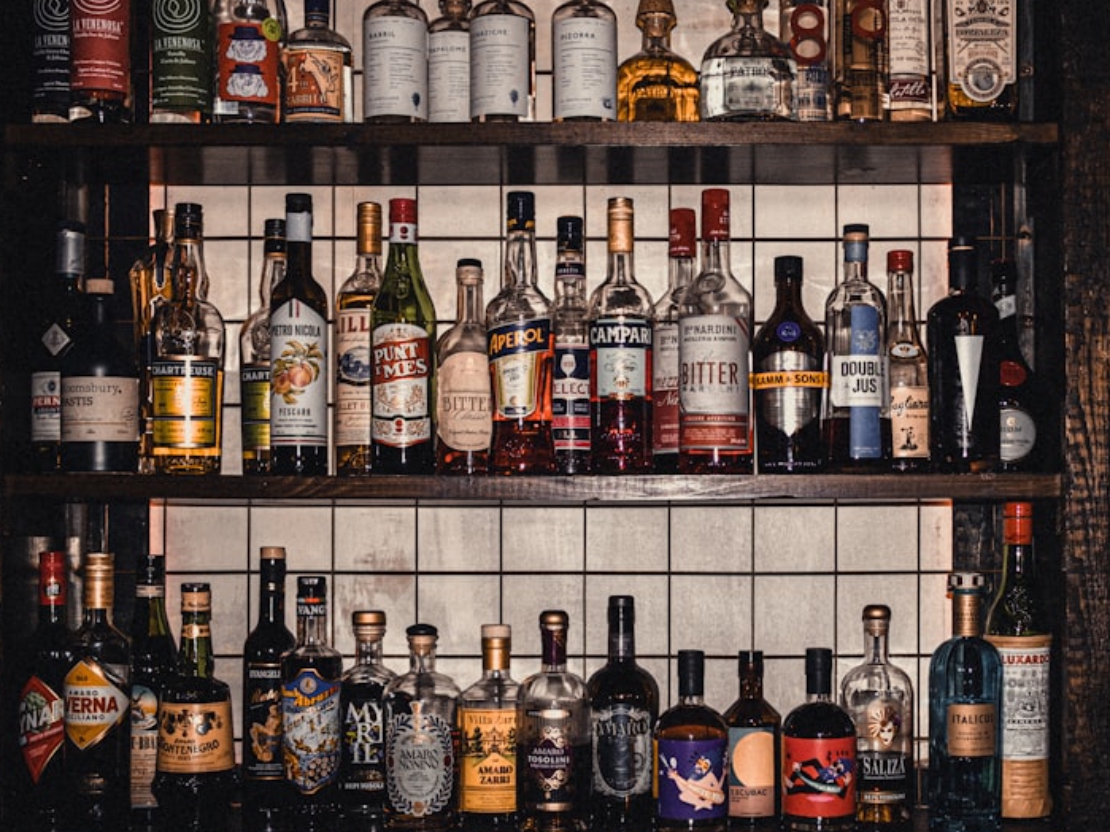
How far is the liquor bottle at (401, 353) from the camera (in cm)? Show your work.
Edges: (403, 198), (401, 474)
Real span ≈ 35.5 cm
Apparent span = sqrt((403 - 401)^2 + (474 - 198)^2) = 276 px
Focal length ≈ 1400 px
Depth = focal length * real span / apparent span = 1400 * 35.5 / 276 = 180.1 cm
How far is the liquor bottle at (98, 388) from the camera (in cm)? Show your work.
Edges: (102, 278), (98, 472)
Real span ≈ 24.6 cm
Apparent span = sqrt((102 - 98)^2 + (472 - 278)^2) = 194 px
Depth = focal length * real span / apparent span = 1400 * 24.6 / 194 = 177.5 cm
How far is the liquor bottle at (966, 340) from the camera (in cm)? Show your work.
Edges: (961, 237), (961, 472)
Real span ≈ 31.0 cm
Apparent span = 472 - 237 = 235 px
Depth = focal length * real span / apparent span = 1400 * 31.0 / 235 = 184.7 cm
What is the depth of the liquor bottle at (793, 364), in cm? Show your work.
Edges: (788, 255), (788, 472)
Real span ≈ 28.4 cm
Apparent span = 472 - 255 = 217 px
Depth = focal length * real span / apparent span = 1400 * 28.4 / 217 = 183.2 cm
